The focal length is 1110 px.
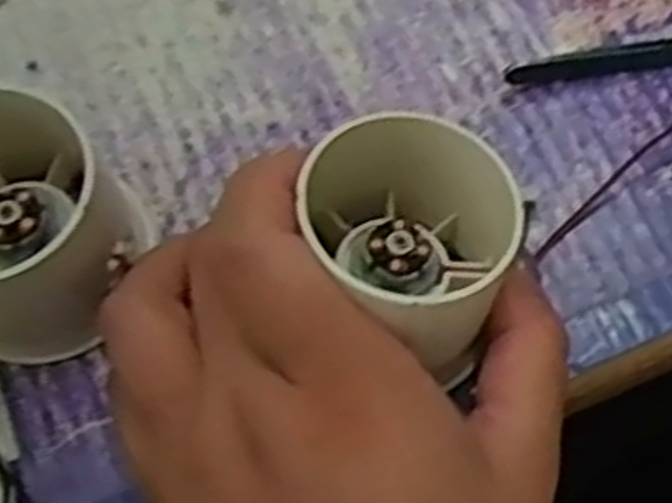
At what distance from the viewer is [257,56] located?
326mm

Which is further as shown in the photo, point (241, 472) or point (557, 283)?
point (557, 283)

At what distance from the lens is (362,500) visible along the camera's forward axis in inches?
8.86

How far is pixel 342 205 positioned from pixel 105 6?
10.8 centimetres

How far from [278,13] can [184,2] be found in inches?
1.11

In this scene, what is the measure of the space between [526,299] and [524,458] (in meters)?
0.039

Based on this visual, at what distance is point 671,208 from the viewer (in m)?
0.299

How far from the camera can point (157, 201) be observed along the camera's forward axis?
0.308 meters

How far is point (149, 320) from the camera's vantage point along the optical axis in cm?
25.5

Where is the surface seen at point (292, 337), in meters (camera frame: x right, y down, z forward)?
(-0.009, 0.018, 0.236)

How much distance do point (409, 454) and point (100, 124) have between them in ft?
0.466

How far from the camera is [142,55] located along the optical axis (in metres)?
0.326

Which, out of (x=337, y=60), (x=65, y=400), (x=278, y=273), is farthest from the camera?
(x=337, y=60)

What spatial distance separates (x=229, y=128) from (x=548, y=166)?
91mm

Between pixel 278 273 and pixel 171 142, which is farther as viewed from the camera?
pixel 171 142

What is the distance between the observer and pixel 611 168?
0.306m

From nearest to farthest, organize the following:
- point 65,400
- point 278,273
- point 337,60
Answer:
1. point 278,273
2. point 65,400
3. point 337,60

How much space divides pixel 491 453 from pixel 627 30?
0.469 ft

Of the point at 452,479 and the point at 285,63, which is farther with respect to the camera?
the point at 285,63

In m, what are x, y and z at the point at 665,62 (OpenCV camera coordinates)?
(0.096, -0.055, 0.315)

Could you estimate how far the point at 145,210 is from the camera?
0.305m

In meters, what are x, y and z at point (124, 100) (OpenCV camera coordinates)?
(-0.060, -0.043, 0.320)

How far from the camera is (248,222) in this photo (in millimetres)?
236
